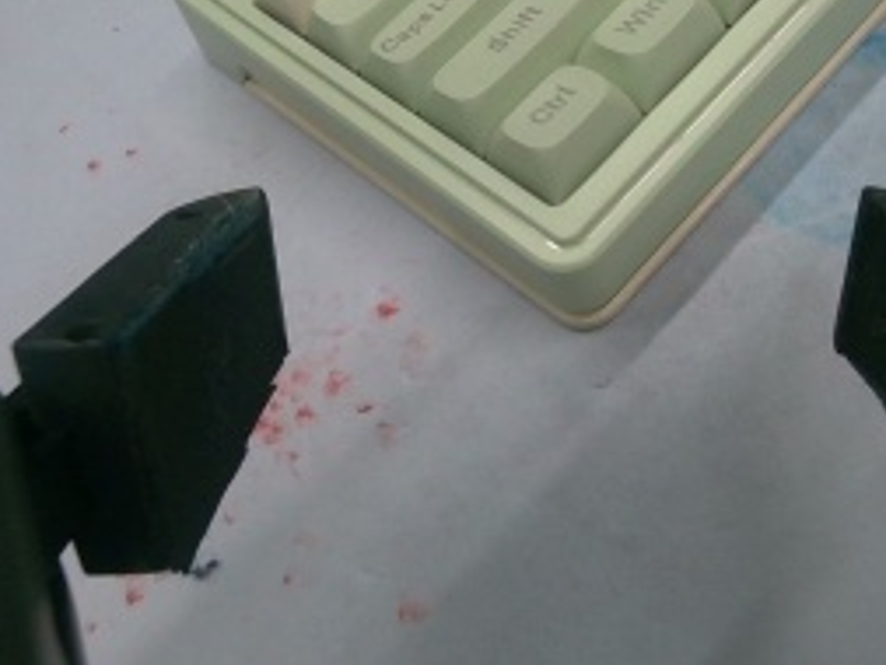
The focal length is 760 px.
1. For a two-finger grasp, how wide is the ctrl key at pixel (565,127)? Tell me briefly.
Edge to edge, the ctrl key at pixel (565,127) spans 0.022 m.
